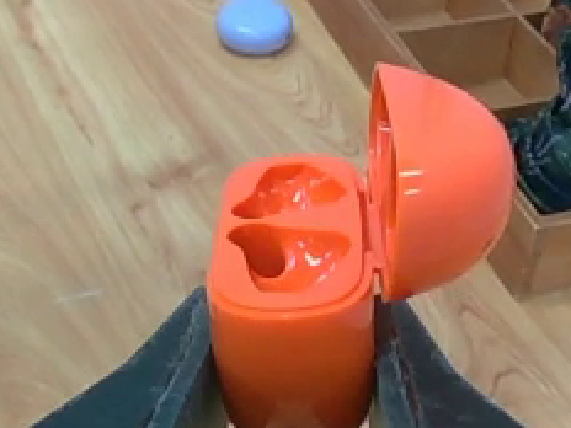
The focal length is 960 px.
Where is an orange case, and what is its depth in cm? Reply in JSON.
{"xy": [313, 234], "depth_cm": 12.3}
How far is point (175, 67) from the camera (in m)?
0.59
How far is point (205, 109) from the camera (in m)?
0.56
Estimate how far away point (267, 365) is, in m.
0.11
